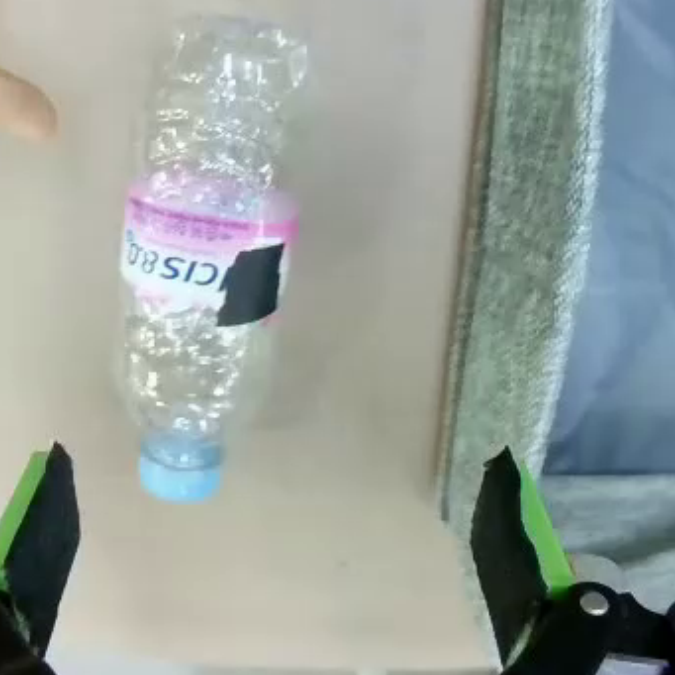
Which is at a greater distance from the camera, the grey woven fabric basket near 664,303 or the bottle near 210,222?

the grey woven fabric basket

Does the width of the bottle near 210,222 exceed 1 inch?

yes

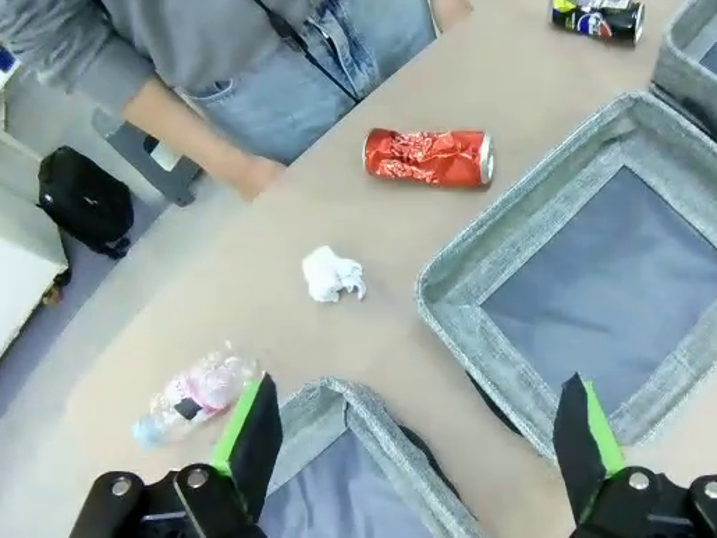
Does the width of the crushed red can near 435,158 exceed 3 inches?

no

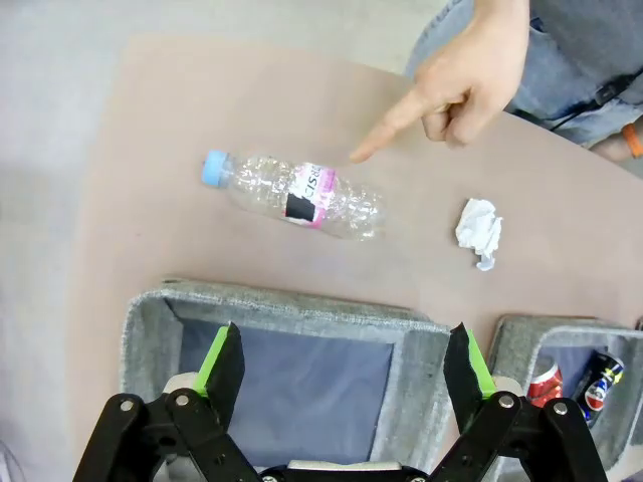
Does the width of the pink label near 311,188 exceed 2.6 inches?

no

